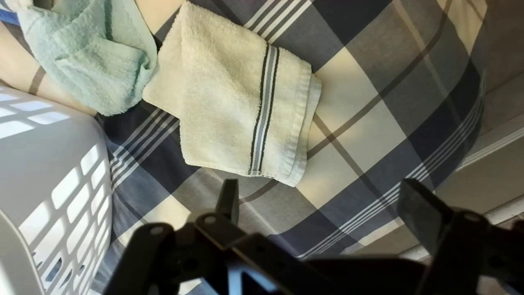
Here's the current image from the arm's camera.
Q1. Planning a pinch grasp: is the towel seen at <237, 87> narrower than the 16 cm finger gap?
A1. no

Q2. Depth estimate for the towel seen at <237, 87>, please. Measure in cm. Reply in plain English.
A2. The towel seen at <237, 87> lies at roughly 35.4 cm from the camera.

